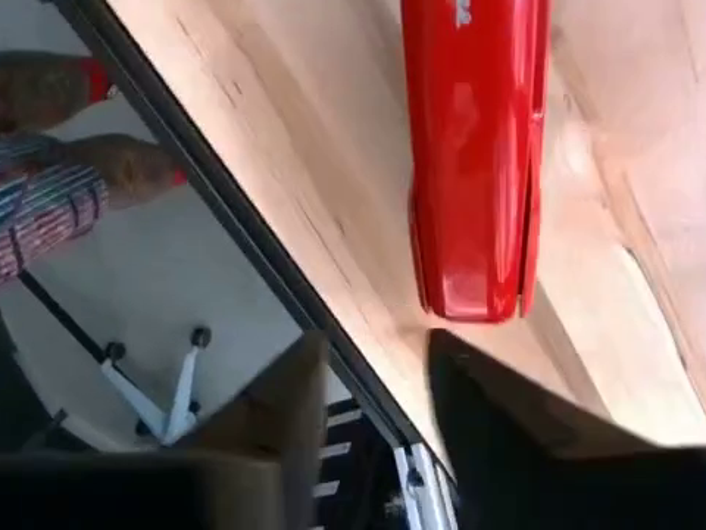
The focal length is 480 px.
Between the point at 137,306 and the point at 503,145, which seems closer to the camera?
the point at 503,145

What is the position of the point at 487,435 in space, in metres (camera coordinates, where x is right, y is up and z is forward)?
(0.021, -0.026, 0.075)

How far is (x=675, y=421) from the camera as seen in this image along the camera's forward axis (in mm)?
219

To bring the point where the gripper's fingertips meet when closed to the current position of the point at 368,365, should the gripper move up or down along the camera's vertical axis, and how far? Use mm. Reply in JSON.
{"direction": "down", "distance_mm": 35}

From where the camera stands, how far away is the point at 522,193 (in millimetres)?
135

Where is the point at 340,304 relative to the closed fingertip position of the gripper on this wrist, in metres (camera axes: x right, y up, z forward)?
(-0.014, -0.001, 0.126)

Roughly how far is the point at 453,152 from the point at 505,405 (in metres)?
0.080

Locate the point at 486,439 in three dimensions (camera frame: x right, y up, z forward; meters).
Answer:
(0.021, -0.027, 0.075)

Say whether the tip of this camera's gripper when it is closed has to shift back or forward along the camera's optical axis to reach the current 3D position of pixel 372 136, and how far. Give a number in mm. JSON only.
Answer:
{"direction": "forward", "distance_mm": 82}

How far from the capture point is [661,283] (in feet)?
0.622

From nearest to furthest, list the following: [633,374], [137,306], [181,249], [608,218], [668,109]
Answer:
[668,109] < [608,218] < [633,374] < [181,249] < [137,306]

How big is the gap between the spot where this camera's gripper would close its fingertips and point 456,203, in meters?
0.051

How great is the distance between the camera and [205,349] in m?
1.382

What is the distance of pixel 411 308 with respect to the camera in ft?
0.745

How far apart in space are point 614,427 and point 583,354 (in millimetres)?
163

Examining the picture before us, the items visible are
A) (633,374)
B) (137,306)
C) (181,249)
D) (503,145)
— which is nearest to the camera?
(503,145)

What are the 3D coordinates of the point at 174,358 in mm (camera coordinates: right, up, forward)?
(-540, -282, 1426)

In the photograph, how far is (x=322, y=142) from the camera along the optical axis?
0.198m

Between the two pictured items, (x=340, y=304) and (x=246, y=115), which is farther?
(x=340, y=304)

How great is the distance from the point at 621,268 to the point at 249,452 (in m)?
0.180

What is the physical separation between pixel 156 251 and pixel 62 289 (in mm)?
395

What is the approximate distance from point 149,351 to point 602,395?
1434mm

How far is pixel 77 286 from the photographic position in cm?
137.1

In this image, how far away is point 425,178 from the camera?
139mm

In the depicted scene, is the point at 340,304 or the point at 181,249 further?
the point at 181,249

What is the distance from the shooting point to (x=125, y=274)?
130.7 centimetres

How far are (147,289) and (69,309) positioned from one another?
1.047ft
